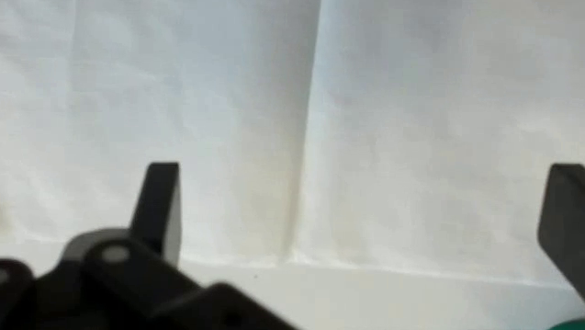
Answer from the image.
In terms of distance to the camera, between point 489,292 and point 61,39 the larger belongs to point 489,292.
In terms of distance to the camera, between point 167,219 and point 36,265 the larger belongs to point 36,265.
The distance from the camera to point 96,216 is 22.2 cm.
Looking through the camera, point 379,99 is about 19.5 cm away.
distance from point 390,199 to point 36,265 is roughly 12.6 cm
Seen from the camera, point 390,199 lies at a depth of 21.6 cm.
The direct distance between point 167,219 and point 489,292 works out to 14.3 cm.
